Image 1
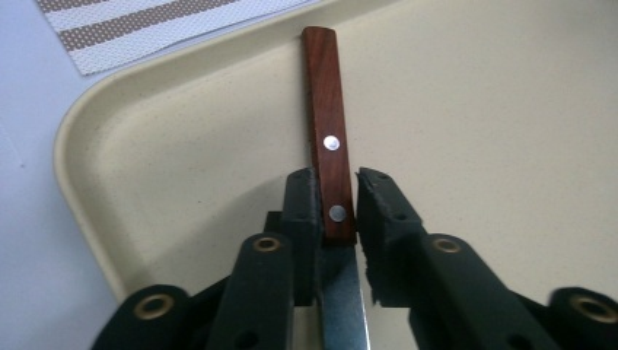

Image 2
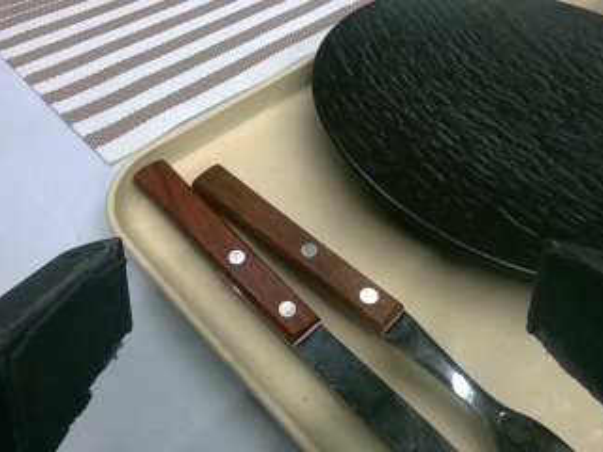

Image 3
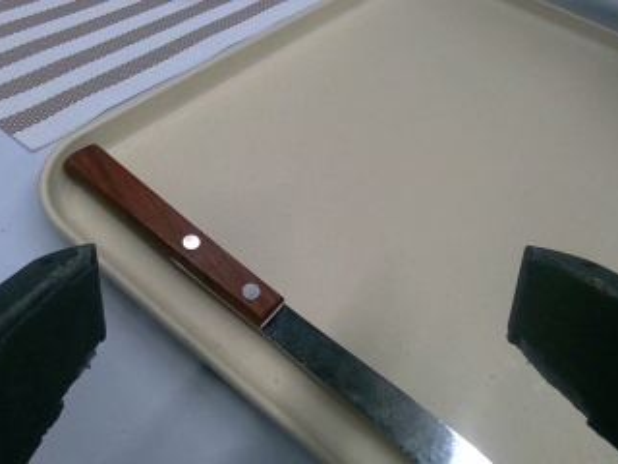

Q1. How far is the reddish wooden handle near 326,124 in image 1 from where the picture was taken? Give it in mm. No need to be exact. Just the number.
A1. 107

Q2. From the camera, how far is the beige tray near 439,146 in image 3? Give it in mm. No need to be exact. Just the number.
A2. 224

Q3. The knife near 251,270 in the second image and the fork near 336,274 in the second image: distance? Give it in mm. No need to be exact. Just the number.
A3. 30

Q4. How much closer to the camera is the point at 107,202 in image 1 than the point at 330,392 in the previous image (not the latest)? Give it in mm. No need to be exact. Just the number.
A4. 32

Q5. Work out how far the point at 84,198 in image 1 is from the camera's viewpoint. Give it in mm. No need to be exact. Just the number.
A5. 94

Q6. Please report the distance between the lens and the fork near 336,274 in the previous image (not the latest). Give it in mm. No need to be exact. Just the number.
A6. 146

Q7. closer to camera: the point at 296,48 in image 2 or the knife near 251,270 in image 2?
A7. knife near 251,270 in image 2

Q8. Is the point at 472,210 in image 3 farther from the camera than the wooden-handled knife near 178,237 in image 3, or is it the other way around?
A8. point at 472,210 in image 3

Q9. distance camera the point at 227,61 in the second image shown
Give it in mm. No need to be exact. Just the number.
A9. 242

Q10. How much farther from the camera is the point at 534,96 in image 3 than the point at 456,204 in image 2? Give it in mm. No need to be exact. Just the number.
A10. 116

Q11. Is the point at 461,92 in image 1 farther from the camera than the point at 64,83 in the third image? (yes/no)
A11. no

